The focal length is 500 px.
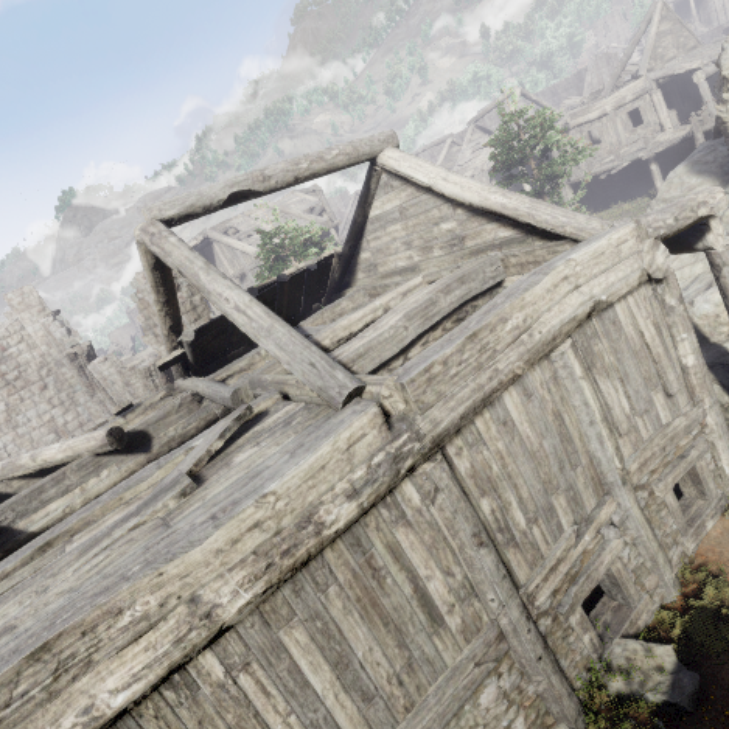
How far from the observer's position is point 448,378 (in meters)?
5.28

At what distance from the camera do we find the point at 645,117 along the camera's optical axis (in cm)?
2743

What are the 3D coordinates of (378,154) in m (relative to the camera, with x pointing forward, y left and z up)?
(10.11, -0.27, 4.11)

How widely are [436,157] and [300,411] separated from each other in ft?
188

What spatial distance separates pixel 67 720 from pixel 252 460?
2.56 metres

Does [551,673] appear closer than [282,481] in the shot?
No

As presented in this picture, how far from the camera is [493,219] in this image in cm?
864

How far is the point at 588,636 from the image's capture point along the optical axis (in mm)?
6161

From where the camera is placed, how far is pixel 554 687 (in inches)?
224

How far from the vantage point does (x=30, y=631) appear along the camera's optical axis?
3.66 m

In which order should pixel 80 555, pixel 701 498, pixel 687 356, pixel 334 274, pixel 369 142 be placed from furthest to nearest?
1. pixel 334 274
2. pixel 369 142
3. pixel 701 498
4. pixel 687 356
5. pixel 80 555

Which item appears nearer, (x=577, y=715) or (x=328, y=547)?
(x=328, y=547)

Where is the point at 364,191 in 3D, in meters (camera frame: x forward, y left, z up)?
(10.84, 0.00, 3.64)

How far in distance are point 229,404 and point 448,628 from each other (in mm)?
5196

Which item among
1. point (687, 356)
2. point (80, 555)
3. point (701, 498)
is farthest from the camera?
point (701, 498)

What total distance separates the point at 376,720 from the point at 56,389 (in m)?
25.1

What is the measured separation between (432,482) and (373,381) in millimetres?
1221

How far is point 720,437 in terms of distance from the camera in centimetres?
784

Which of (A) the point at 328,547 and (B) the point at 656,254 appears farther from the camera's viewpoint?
(B) the point at 656,254

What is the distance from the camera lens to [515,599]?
5.44 meters

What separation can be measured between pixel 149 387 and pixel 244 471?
14.2 metres

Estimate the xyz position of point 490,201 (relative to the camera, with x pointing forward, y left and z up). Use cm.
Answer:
(832, -205, 264)

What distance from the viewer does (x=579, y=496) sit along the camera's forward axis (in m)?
6.31
